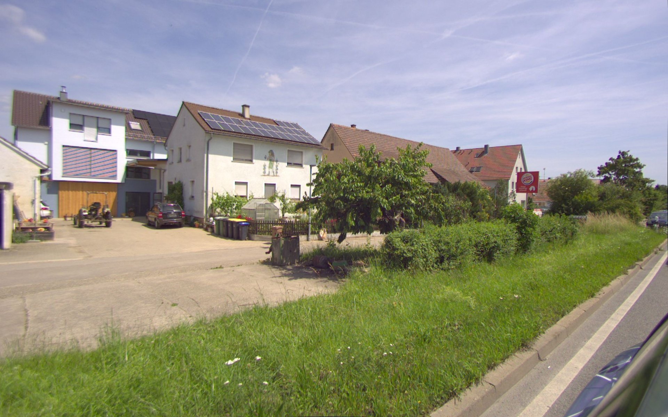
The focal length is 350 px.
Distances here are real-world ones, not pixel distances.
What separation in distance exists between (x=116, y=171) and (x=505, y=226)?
31552 millimetres

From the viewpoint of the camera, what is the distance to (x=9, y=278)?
30.1ft

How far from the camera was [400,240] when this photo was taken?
27.6 feet

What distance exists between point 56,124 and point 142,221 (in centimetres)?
1017

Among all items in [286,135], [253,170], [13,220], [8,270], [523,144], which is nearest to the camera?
[8,270]

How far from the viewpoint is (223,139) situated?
980 inches

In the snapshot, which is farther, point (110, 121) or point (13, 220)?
point (110, 121)

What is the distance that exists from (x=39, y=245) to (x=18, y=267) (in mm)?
5198

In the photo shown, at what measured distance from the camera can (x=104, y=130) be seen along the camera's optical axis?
3028cm

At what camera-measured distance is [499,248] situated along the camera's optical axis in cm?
1118

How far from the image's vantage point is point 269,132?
28087 millimetres

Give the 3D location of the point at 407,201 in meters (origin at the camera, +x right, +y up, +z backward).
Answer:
(2.38, 0.09, -10.55)

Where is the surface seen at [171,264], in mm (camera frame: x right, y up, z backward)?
(-5344, -1954, -11690)

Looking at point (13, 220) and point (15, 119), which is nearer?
point (13, 220)

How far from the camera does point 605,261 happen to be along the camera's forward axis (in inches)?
327

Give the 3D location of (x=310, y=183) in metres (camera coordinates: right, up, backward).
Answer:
(-0.64, 0.66, -11.35)

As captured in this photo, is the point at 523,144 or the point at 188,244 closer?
the point at 188,244

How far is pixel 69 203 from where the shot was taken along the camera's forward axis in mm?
28830

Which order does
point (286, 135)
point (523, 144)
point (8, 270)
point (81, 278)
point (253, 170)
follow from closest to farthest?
point (81, 278) < point (8, 270) < point (253, 170) < point (286, 135) < point (523, 144)

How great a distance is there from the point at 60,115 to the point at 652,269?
36.6m

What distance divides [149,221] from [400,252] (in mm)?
22529

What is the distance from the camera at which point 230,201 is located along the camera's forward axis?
952 inches

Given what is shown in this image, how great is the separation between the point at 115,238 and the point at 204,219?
651 centimetres
